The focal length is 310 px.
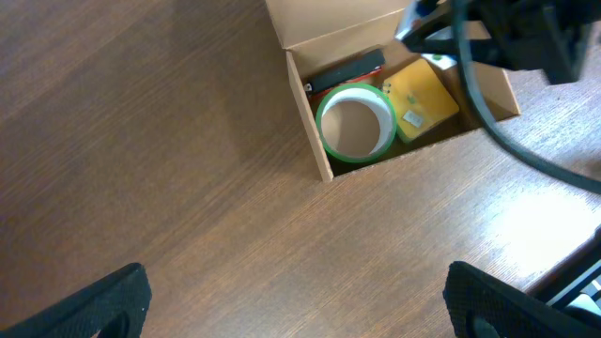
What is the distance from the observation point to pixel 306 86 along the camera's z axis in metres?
0.359

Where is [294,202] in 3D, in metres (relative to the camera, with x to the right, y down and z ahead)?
(-0.009, 0.041, 0.385)

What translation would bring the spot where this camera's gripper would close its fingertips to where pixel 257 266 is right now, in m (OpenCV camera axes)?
(-0.054, 0.087, 0.286)

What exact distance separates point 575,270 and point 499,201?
0.123 m

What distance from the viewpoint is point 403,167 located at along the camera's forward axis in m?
0.385

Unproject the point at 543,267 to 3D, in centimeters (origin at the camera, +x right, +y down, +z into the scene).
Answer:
(30.2, 12.2, 37.7)

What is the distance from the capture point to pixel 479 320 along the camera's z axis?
0.267ft

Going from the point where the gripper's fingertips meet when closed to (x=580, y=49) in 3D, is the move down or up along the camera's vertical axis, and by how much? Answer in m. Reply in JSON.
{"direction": "up", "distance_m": 0.099}

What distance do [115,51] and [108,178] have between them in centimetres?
16.8

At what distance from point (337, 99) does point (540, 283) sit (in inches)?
13.39

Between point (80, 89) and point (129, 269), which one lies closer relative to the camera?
point (129, 269)

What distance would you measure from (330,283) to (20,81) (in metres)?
0.480

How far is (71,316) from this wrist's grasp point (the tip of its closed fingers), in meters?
0.057

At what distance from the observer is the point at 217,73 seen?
39.4 cm

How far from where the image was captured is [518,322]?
0.215ft

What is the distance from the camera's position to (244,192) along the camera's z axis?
38.6cm

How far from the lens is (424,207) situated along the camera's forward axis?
382 mm

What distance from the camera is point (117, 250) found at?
1.261ft

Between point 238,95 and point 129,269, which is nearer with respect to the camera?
point 129,269

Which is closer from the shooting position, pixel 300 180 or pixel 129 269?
pixel 129 269

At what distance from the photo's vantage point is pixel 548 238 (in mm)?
378

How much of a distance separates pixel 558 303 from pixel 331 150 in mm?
330

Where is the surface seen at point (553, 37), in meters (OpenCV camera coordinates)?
(0.124, -0.065, 0.148)

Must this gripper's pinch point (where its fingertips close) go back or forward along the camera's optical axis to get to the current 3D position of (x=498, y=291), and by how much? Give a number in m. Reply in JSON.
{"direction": "back", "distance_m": 0.023}

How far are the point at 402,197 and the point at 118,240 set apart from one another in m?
0.364
